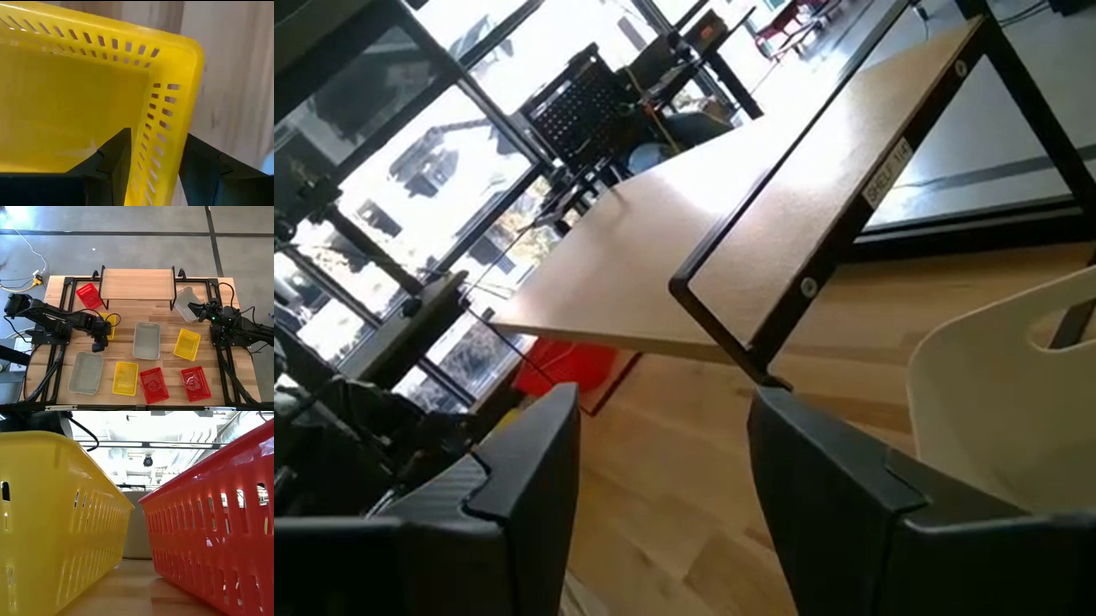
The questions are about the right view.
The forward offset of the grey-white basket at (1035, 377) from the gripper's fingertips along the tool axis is 10.2 cm.
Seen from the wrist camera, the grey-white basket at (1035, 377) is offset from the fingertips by 15.8 cm to the right.
